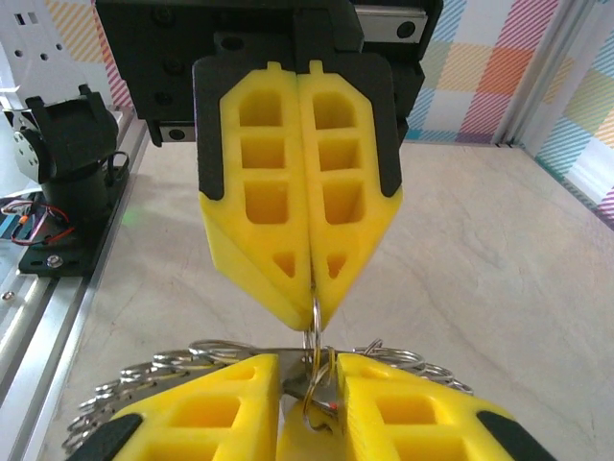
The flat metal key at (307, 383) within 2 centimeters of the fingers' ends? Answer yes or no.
Yes.
